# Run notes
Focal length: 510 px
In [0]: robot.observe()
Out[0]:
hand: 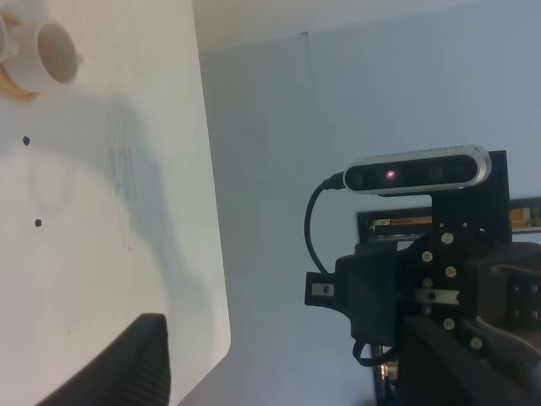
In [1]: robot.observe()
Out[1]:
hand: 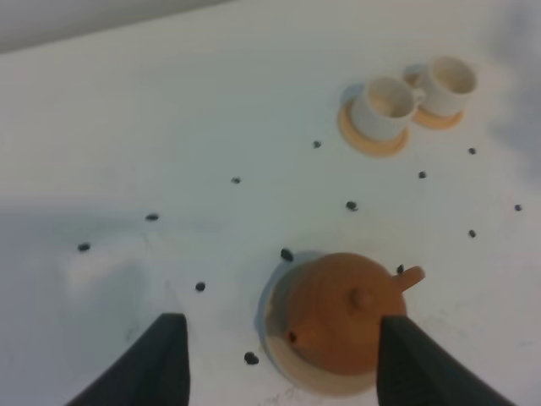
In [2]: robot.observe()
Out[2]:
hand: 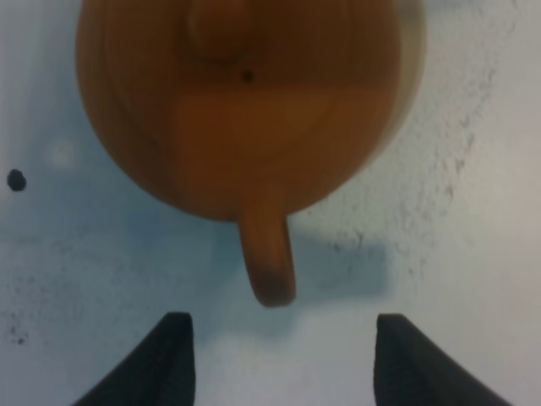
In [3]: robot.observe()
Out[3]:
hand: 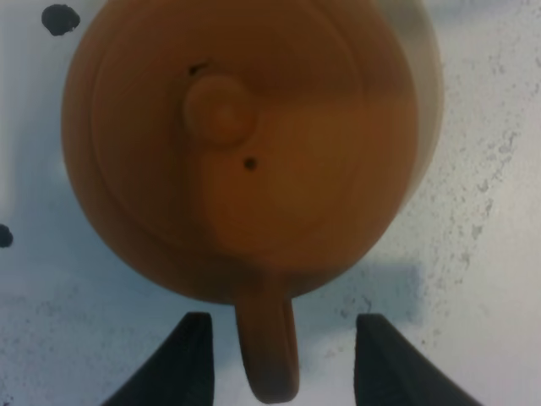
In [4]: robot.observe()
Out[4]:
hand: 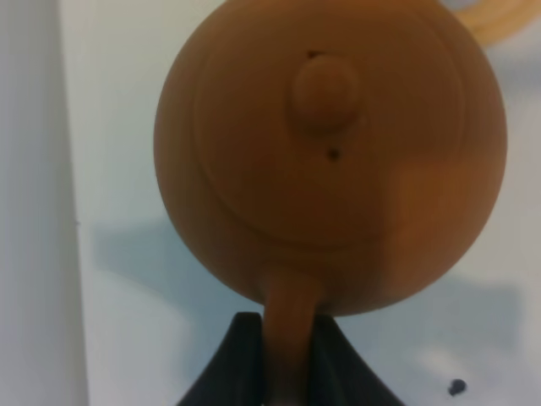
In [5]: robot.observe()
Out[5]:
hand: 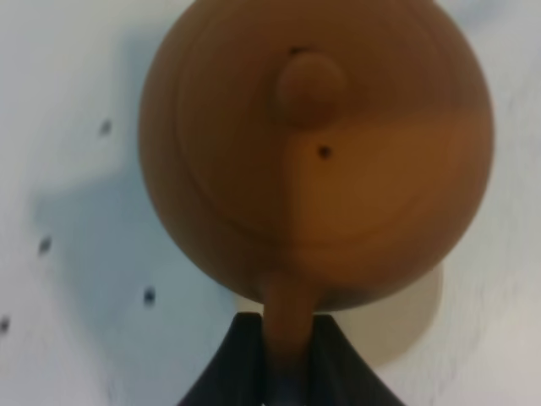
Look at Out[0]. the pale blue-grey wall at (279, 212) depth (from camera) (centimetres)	98.5
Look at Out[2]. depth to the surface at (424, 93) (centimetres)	16.4
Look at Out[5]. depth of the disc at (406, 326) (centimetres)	26.0
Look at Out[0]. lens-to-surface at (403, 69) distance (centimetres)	88.8
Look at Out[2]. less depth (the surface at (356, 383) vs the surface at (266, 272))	surface at (266, 272)
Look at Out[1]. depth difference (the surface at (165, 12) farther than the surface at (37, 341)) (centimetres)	21.5
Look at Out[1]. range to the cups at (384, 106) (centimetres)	50.4
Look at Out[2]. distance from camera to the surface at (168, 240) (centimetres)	18.3
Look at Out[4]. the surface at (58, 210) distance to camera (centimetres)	30.8
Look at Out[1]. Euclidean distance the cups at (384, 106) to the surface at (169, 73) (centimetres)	20.9
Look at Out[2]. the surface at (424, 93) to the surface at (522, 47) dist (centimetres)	3.1
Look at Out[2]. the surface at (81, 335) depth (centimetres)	19.1
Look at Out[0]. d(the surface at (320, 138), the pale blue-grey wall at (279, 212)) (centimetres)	16.1
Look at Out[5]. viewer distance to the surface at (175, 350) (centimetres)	27.2
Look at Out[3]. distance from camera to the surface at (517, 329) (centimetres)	15.7
